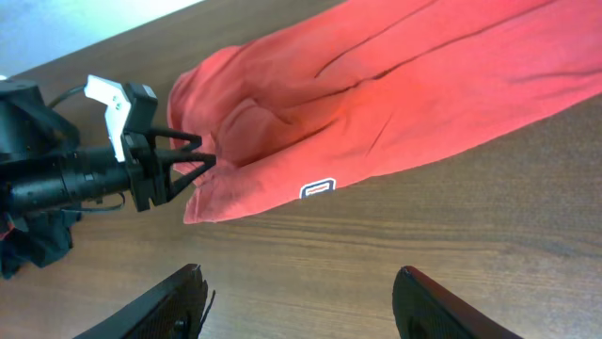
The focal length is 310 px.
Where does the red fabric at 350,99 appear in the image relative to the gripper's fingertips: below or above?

above

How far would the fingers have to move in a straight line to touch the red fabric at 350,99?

313 millimeters

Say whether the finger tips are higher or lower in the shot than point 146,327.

higher

